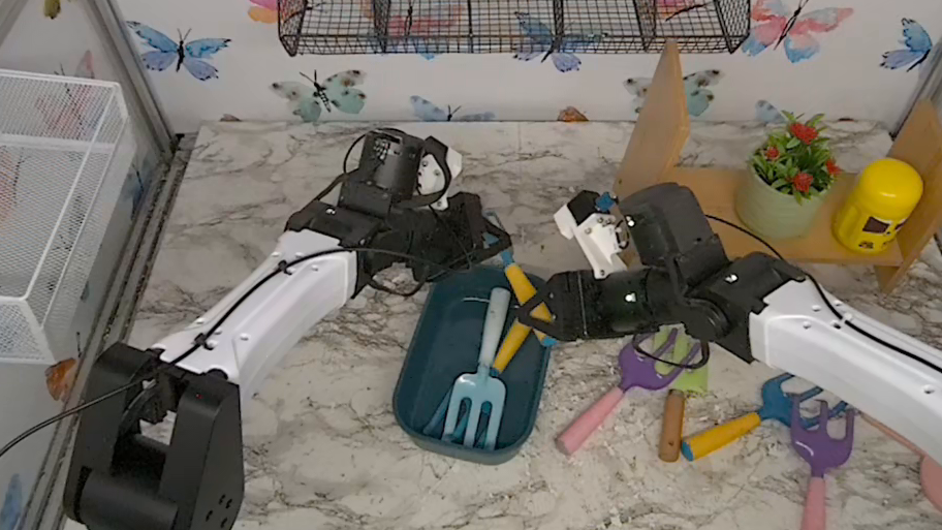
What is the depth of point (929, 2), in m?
1.072
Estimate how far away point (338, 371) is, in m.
0.979
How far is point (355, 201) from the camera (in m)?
0.709
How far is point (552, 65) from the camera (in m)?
1.194
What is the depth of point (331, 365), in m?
0.980
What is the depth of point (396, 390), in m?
0.891
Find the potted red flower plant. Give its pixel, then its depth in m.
(798, 142), 0.901 m
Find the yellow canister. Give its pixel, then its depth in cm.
(885, 192), 92.1 cm
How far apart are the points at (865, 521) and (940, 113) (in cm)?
64.0
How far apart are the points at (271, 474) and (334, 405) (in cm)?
10.4
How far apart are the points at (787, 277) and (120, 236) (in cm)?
97.9
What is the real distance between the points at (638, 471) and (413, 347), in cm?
29.8
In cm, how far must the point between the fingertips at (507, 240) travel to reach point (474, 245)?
11.4
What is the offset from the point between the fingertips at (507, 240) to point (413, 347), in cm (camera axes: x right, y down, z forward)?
-11.1, 12.9, 4.8
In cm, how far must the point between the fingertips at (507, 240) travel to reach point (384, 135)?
22.4
